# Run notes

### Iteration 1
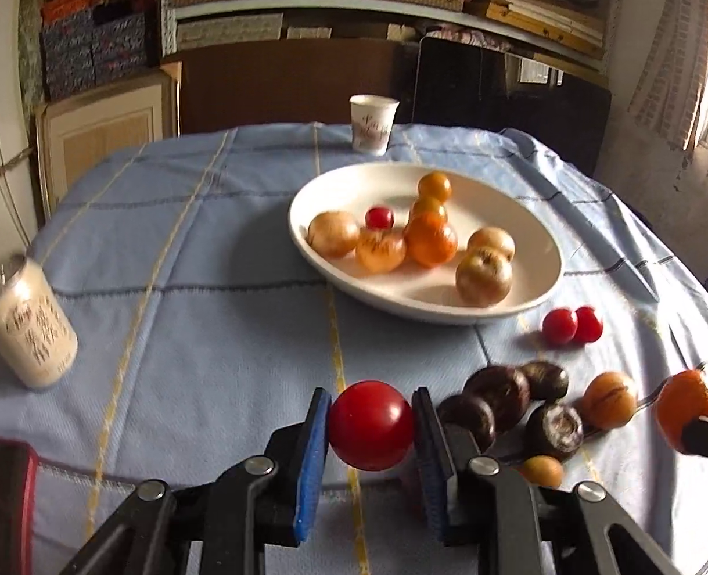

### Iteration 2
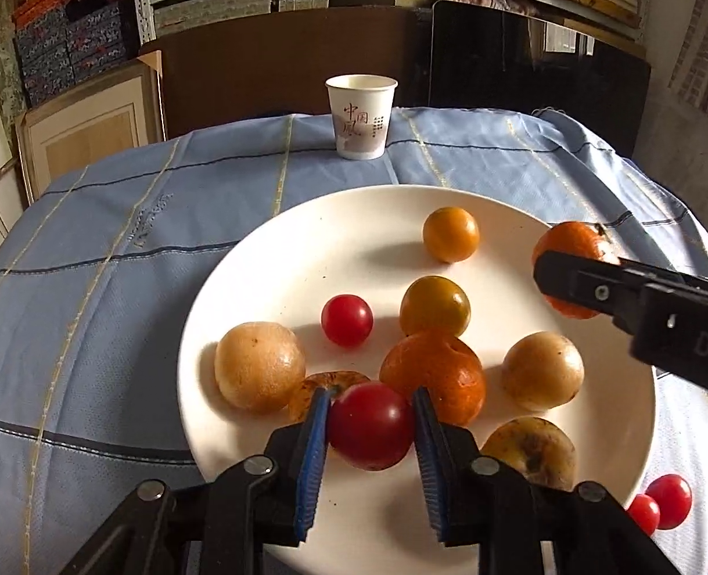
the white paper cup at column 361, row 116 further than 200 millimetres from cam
Yes
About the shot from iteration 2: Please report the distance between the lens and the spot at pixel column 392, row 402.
Approximately 109 millimetres
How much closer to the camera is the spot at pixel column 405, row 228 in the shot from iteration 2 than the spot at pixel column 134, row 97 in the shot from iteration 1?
713 millimetres
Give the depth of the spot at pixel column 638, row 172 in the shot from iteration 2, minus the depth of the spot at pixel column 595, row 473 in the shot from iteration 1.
202 millimetres
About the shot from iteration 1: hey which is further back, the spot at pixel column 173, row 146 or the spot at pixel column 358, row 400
The spot at pixel column 173, row 146
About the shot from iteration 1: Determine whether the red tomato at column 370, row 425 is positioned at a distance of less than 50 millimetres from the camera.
No
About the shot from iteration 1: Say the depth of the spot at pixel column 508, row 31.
Approximately 1088 millimetres
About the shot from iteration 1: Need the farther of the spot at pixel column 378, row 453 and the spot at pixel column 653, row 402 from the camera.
The spot at pixel column 653, row 402
